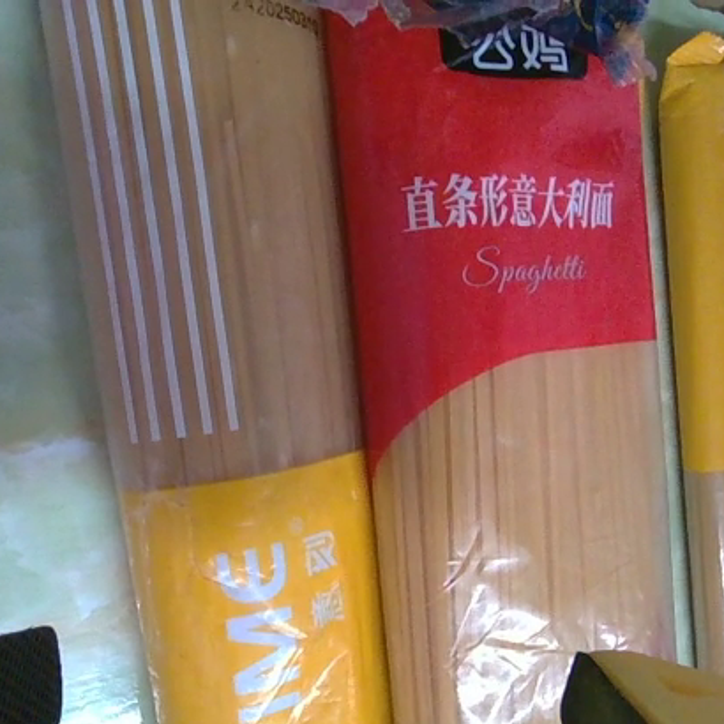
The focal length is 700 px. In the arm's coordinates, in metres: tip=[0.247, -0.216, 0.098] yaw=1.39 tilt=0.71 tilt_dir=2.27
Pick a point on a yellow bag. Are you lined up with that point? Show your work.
Yellow bag: at (249, 583)
Spot straight below the gripper: (170, 563)
Offset right in the image ~ 0.016 m
Offset up in the image ~ -0.005 m
Image right, in the arm's axes = (cos(yaw), sin(yaw)) = (cos(1.39), sin(1.39)) = (0.180, 0.984)
Image up, in the arm's axes = (-sin(yaw), cos(yaw)) = (-0.984, 0.180)
Move = offset right * image right + offset up * image up = 0.016 * (0.180, 0.984) + (-0.005) * (-0.984, 0.180) = (0.008, 0.015) m
Goal = tip + move = (0.247, -0.216) + (0.008, 0.015) = (0.255, -0.201) m
Distance to move = sqrt(0.008**2 + 0.015**2) = 0.017 m
Lined up (within 0.02 m)? 0.017 < 0.02, so yes
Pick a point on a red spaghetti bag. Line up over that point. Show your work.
Red spaghetti bag: at (514, 407)
Spot straight below the gripper: (170, 563)
Offset right in the image ~ 0.075 m
Offset up in the image ~ 0.035 m
Image right, in the arm's axes = (cos(yaw), sin(yaw)) = (cos(1.39), sin(1.39)) = (0.180, 0.984)
Image up, in the arm's axes = (-sin(yaw), cos(yaw)) = (-0.984, 0.180)
Move = offset right * image right + offset up * image up = 0.075 * (0.180, 0.984) + 0.035 * (-0.984, 0.180) = (-0.021, 0.080) m
Goal = tip + move = (0.247, -0.216) + (-0.021, 0.080) = (0.226, -0.136) m
Distance to move = sqrt((-0.021)**2 + 0.080**2) = 0.083 m
Lined up to begin with (within 0.02 m)? 0.083 >= 0.02, so no
